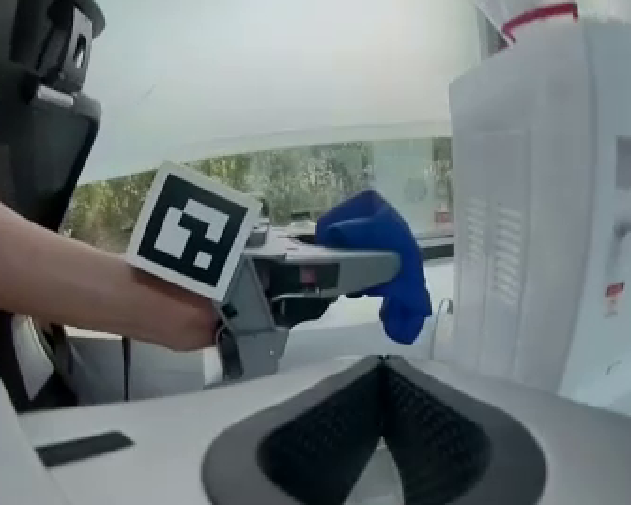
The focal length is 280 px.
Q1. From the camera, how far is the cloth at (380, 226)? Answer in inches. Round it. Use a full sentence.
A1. From where the picture was taken, the cloth at (380, 226) is about 9 in away.

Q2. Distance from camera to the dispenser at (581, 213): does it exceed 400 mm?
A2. no

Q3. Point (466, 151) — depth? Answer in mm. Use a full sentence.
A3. Along the camera's viewing axis, point (466, 151) is 339 mm out.

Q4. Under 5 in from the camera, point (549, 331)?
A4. no

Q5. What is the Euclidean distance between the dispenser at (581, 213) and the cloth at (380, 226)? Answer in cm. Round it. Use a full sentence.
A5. The segment joining the dispenser at (581, 213) and the cloth at (380, 226) has a length of 17 cm.

